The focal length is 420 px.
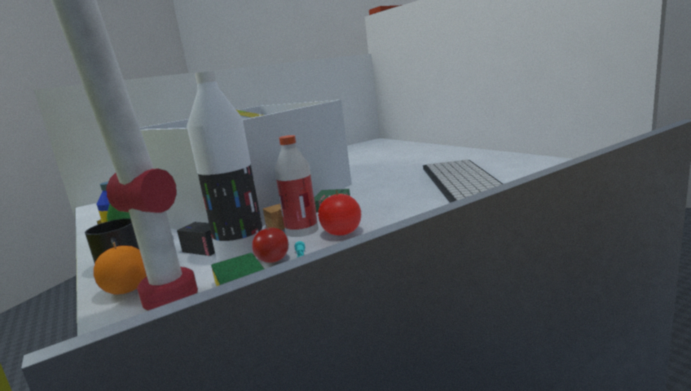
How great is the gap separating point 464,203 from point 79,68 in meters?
0.494

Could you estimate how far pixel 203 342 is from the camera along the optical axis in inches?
15.23

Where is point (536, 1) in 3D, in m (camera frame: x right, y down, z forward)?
(0.482, -0.491, 1.068)

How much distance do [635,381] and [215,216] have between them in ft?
3.195

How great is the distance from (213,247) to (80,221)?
54.8cm

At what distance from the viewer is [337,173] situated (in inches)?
41.73

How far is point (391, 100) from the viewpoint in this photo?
5.421 feet

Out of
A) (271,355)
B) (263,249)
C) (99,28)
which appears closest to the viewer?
(271,355)

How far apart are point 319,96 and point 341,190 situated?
72.9cm

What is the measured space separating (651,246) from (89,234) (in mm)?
1067

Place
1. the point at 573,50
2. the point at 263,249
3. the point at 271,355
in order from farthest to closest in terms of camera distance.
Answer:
the point at 573,50 → the point at 263,249 → the point at 271,355

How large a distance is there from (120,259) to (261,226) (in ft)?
0.727

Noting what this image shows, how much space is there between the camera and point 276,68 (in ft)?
4.882

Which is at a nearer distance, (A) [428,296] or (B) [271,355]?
(B) [271,355]

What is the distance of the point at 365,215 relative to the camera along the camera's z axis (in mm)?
864

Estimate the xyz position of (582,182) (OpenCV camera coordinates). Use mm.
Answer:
(382, -20, 682)

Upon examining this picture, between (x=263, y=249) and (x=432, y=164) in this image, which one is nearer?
(x=263, y=249)

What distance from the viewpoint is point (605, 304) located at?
2.630 ft

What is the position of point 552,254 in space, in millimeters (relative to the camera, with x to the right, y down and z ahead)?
(328, 94, 672)

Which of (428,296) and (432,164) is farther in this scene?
(432,164)

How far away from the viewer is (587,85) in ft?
3.326

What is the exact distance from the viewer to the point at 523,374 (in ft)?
2.263

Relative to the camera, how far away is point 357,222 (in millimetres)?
754
